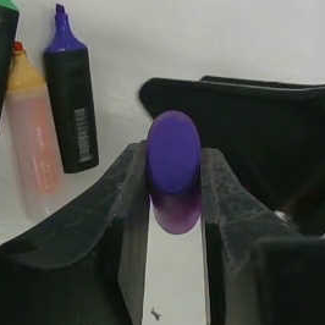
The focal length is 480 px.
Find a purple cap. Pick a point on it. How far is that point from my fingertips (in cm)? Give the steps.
Where the fingertips would meet: pixel (176, 155), depth ≈ 14.9 cm
Purple cap: pixel (174, 149), depth ≈ 12.7 cm
Forward = object depth - fingertip depth = 12.7 - 14.9 = -2.2 cm
Right of the fingertips ≈ 0.0 cm
Down from the fingertips ≈ -0.4 cm
Straight-line distance = √(forward² + right² + down²) = √((-2.2)² + 0.0² + (-0.4)²) = 2.2 cm
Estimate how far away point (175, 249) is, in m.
0.349
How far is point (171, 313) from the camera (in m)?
0.351
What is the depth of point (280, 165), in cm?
18.8
